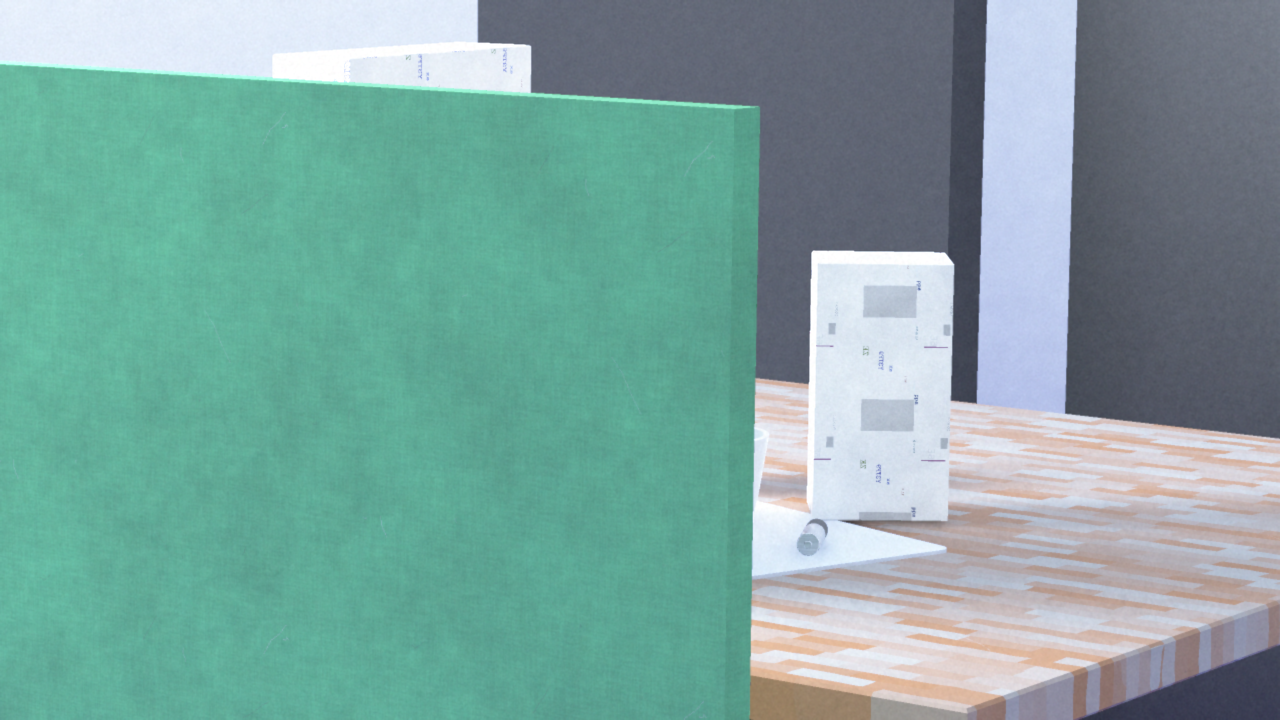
What's the camera's distance to the battery located at (812, 537), in cm? Just the number.
Answer:
216
How far is the box located at (880, 386) from where the picture was taken, in cm? Just the number.
Answer:
227
Give me the depth of point (809, 481). In cm, please. Just the number.
Answer:
232
